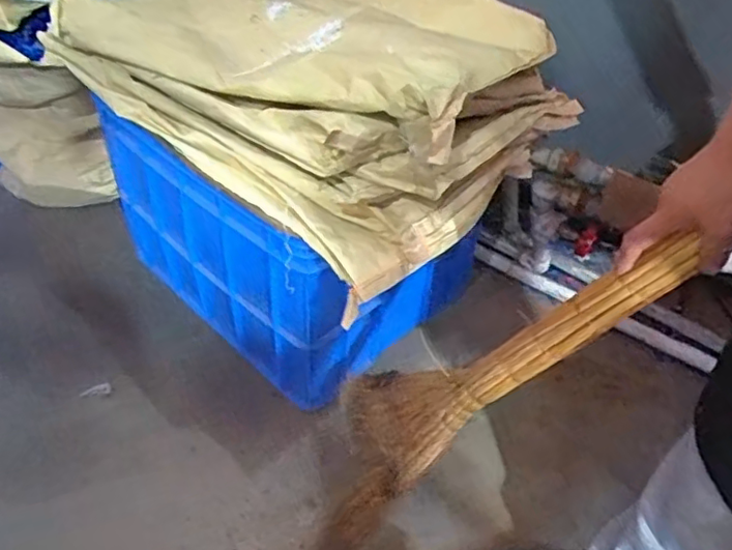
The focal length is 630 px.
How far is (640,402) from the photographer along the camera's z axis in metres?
1.169

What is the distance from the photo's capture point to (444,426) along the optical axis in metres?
0.779

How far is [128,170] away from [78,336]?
345 mm

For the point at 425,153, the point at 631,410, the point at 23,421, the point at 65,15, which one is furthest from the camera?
the point at 631,410

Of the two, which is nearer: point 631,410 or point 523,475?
point 523,475

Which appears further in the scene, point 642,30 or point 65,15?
point 642,30

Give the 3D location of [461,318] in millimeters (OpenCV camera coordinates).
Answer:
(198, 90, 1335)

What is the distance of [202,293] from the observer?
3.818ft

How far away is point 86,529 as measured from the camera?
3.014ft

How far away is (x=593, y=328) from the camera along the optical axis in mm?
637

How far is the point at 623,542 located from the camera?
0.795 metres

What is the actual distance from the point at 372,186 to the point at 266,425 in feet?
1.654

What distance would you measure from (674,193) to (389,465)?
48.3 cm

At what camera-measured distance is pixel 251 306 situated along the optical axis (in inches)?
40.43

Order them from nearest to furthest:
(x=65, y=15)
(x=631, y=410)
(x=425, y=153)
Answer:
1. (x=425, y=153)
2. (x=65, y=15)
3. (x=631, y=410)

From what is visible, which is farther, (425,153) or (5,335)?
(5,335)

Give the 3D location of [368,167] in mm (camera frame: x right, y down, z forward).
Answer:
(2, -133, 769)

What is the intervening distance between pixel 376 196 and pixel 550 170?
0.433 m

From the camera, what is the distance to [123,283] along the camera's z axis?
1.338 meters

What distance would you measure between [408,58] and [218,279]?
50.2cm

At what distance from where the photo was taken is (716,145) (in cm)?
49.4

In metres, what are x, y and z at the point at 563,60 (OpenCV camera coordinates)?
(0.334, -0.364, 1.072)

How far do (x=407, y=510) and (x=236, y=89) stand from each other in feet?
2.214
